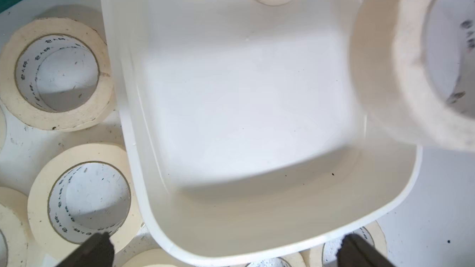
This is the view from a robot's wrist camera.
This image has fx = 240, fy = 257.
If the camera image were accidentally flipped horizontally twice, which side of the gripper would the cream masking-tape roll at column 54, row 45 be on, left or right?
Left.

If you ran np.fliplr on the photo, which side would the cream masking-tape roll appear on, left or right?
Right.

